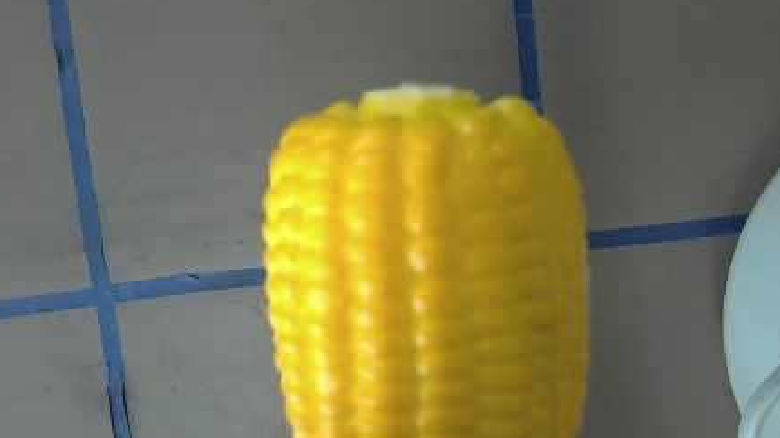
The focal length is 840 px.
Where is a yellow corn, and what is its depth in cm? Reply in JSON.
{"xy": [424, 228], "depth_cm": 11.4}
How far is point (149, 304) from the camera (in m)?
0.45
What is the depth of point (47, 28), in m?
0.44
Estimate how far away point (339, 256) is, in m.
0.12
